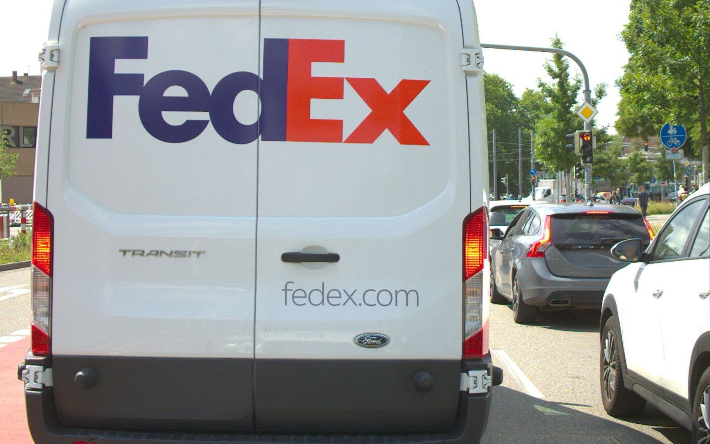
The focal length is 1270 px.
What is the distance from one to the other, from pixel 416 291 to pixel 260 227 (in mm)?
688

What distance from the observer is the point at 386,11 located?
17.3 ft

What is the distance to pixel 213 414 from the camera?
17.2 feet

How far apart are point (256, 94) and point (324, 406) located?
1293 millimetres

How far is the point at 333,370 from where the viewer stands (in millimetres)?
5121

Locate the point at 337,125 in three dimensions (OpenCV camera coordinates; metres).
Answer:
(-0.06, -0.37, 5.19)

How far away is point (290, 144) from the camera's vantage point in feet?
17.0

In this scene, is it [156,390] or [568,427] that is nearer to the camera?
[156,390]

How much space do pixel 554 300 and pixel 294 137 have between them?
974cm

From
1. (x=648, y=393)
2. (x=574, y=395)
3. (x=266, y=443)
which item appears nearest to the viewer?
(x=266, y=443)

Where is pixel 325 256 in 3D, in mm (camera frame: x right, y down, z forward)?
(-110, 157, 5130)

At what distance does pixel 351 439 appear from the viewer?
16.7ft

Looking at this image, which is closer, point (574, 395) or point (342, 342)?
point (342, 342)

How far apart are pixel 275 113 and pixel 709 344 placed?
105 inches

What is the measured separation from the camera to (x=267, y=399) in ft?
16.7

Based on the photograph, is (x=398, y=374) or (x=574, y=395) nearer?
(x=398, y=374)

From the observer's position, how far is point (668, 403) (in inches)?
294

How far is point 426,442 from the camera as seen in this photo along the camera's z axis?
199 inches

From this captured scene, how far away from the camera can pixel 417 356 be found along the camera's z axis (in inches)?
203

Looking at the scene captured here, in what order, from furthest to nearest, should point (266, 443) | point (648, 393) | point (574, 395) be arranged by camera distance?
point (574, 395) > point (648, 393) > point (266, 443)

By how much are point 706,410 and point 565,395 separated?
3362 mm

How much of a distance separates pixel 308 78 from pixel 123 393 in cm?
148

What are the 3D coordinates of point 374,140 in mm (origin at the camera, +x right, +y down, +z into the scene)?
(91, -315, 5192)
